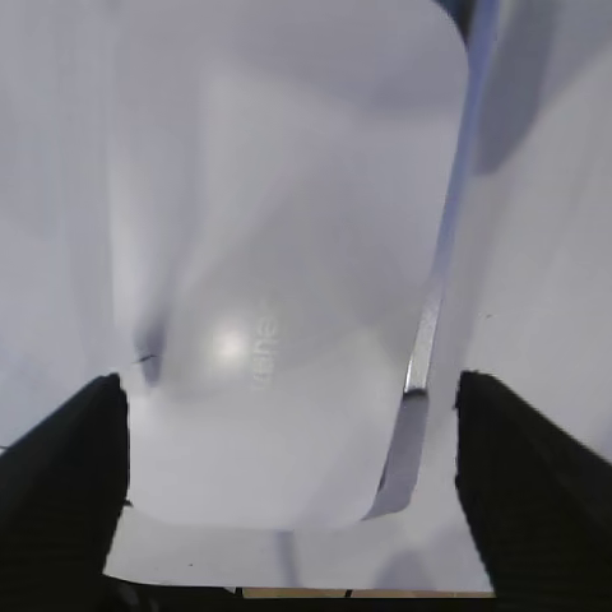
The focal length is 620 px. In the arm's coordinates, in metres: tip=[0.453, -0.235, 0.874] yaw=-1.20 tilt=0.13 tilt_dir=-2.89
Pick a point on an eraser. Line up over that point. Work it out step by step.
Eraser: at (293, 255)
Spot straight below the gripper: (290, 365)
Error right in the picture ≈ 0.001 m
Error up in the picture ≈ 0.027 m
Picture right, in the arm's axes = (cos(yaw), sin(yaw)) = (cos(-1.20), sin(-1.20)) = (0.362, -0.932)
Picture up, in the arm's axes = (-sin(yaw), cos(yaw)) = (0.932, 0.362)
Move = error right × picture right + error up × picture up = 0.001 × (0.362, -0.932) + 0.027 × (0.932, 0.362) = (0.026, 0.009) m
Goal = tip + move = (0.453, -0.235) + (0.026, 0.009) = (0.479, -0.226) m
Length of the move = √(0.026² + 0.009²) = 0.028 m
Lined up before moving (within 0.02 m)? 0.028 ≥ 0.02, so no
